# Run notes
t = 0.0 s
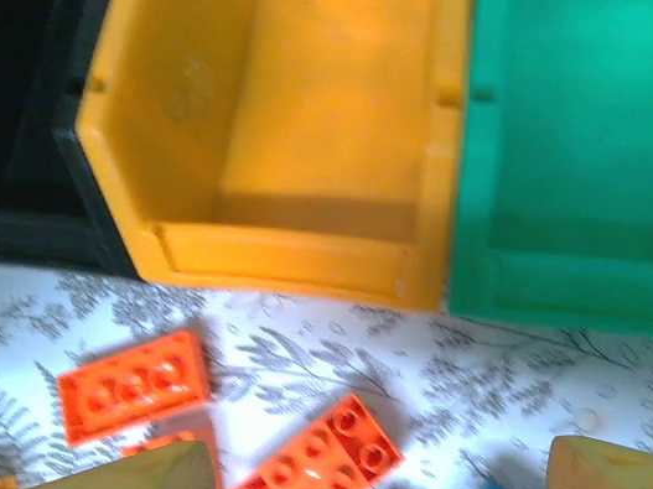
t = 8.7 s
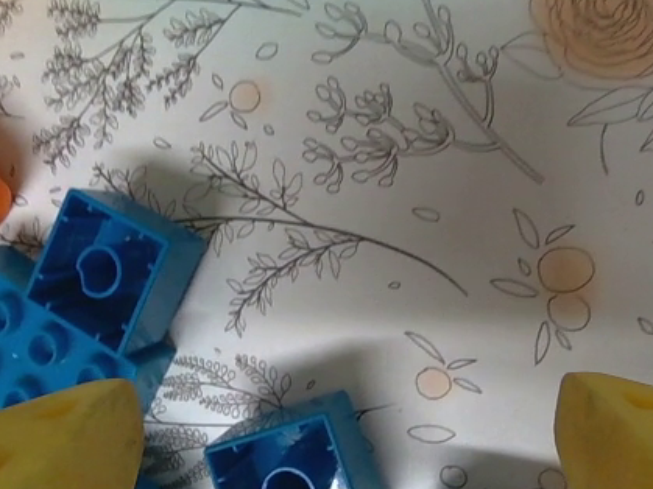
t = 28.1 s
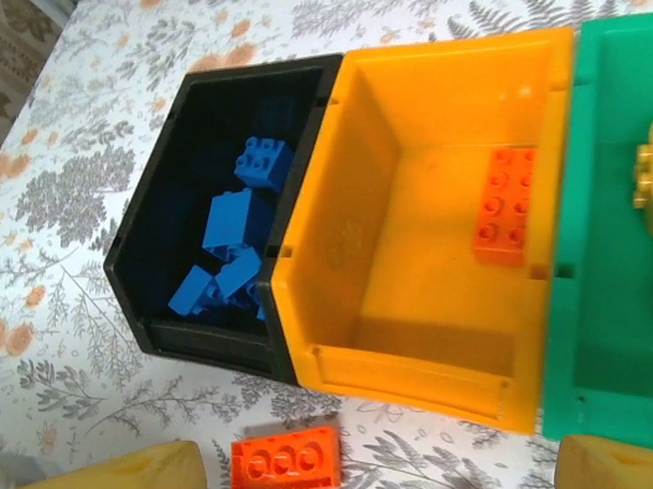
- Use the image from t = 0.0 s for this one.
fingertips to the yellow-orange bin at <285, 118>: 0.18 m
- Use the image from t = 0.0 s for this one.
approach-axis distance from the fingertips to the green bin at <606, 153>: 0.14 m
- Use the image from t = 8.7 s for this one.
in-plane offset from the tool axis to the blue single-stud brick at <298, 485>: left: 0.01 m and down: 0.06 m
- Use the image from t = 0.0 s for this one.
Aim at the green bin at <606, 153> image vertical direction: up
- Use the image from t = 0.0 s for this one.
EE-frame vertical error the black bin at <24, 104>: up: 0.05 m
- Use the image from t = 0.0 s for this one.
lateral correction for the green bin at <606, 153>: right
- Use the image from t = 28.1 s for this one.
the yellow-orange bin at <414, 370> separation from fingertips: 0.13 m
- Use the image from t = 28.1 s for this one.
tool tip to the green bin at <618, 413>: 0.13 m
